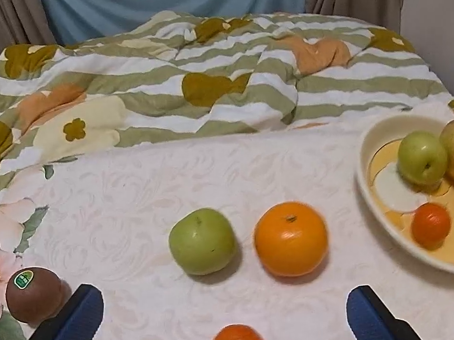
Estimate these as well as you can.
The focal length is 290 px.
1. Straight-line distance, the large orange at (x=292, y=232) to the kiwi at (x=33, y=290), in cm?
I get 22.3 cm.
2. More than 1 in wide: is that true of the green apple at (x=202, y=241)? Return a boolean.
True
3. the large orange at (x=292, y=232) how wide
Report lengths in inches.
Looks like 2.2 in.
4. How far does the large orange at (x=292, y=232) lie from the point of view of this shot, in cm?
It's about 20.1 cm away.
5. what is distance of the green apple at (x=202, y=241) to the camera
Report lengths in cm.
That's 21.1 cm.
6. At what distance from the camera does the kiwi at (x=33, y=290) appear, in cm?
The kiwi at (x=33, y=290) sits about 20.9 cm away.
